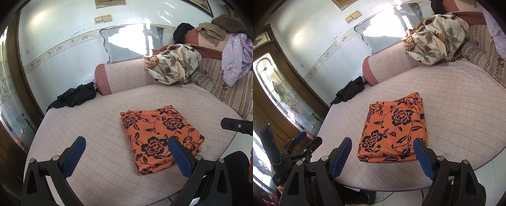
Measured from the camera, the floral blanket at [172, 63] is 59.5 centimetres away.
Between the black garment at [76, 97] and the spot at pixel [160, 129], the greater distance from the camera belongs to the black garment at [76, 97].
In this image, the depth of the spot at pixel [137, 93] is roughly 66.0 centimetres.
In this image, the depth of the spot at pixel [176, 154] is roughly 8.4 centimetres.
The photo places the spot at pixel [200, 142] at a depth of 22.3 centimetres.
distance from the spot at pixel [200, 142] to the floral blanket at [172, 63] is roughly 57.8 centimetres
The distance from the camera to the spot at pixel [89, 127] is 44.6 centimetres.
